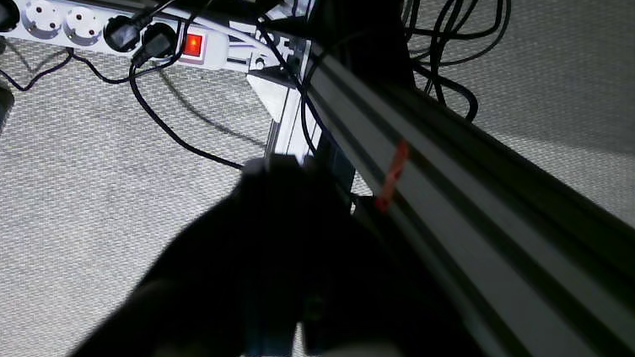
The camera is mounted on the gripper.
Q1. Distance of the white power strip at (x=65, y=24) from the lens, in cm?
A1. 46 centimeters

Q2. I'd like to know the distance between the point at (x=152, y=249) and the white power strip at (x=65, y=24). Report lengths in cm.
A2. 35 centimeters

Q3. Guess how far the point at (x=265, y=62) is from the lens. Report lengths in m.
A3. 0.54 meters

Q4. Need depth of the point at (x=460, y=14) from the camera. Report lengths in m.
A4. 0.66 meters

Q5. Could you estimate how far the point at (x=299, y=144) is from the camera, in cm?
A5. 61 centimeters

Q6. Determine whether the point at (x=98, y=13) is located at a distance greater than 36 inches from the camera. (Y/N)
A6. N

